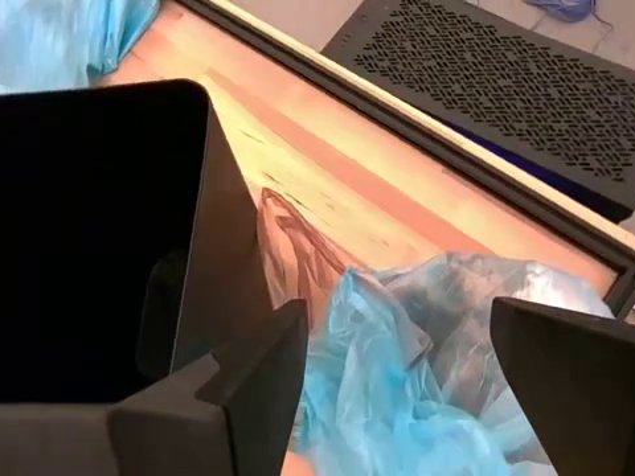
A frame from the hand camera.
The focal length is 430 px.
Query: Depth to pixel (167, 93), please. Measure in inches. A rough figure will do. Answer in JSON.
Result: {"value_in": 10}
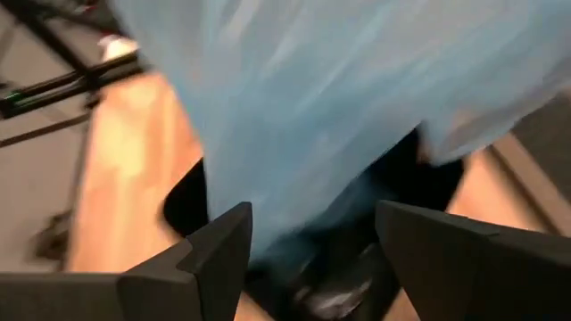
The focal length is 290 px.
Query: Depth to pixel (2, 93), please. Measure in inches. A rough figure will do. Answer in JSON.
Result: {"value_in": 29}
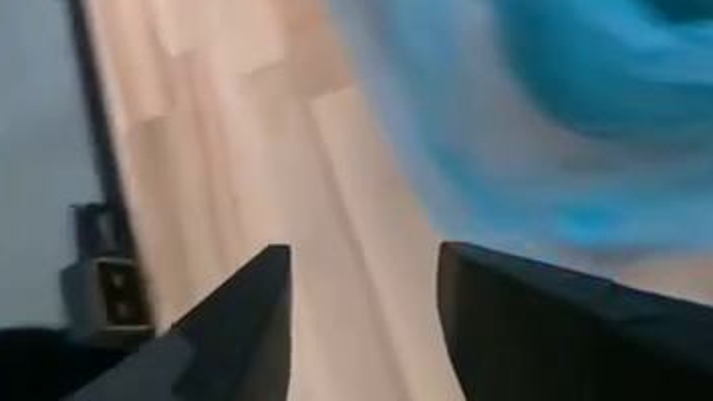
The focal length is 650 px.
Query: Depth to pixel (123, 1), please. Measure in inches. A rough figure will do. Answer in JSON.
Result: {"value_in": 18}
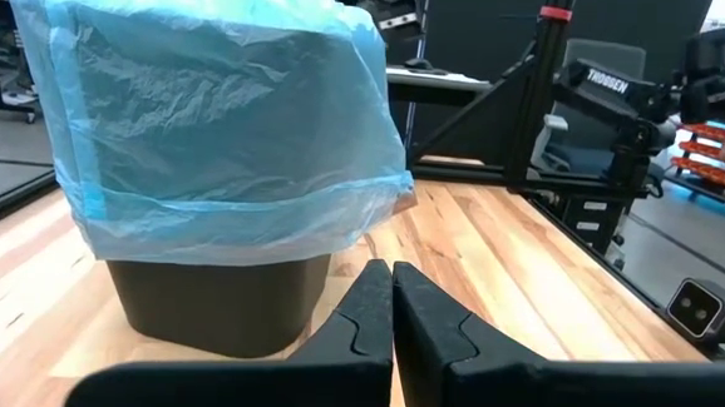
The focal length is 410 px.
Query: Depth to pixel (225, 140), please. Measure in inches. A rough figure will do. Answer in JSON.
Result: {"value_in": 8}
